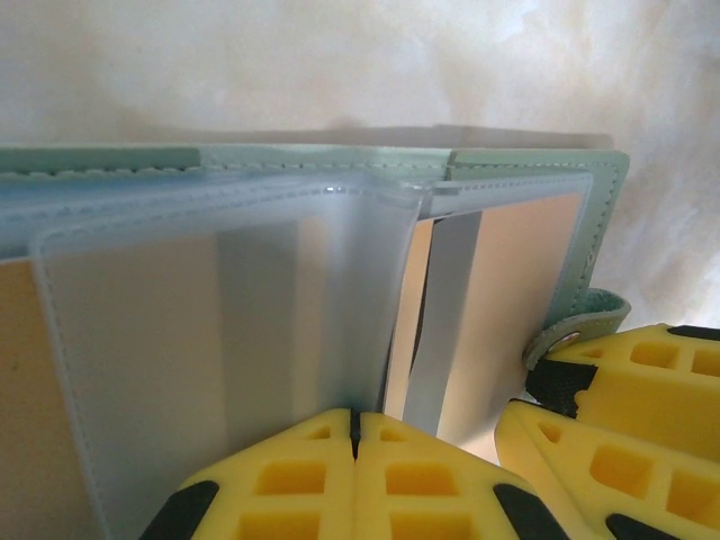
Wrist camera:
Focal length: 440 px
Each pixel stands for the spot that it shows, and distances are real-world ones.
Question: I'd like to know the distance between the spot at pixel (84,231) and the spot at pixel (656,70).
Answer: I'd say 0.131 m.

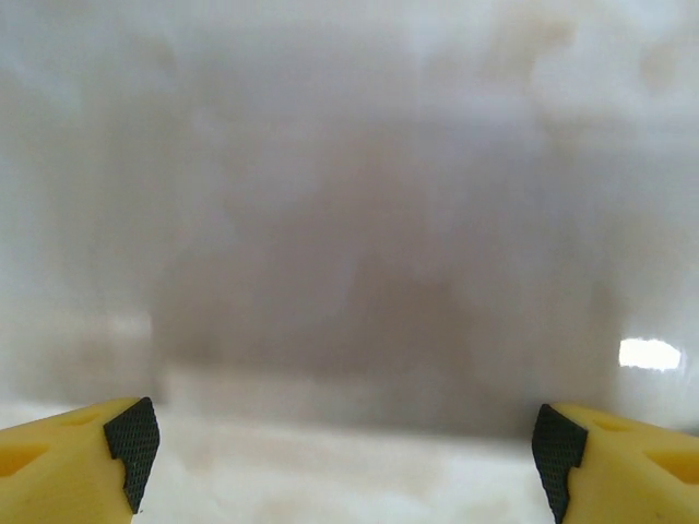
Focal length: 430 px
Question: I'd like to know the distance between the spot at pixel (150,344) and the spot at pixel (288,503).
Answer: I'd say 0.053 m.

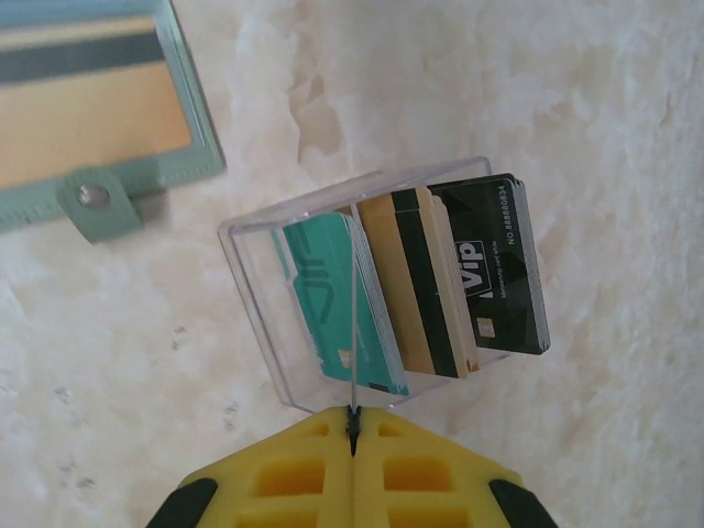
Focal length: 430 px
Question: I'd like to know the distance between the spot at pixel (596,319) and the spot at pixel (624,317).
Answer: I'd say 0.037 m.

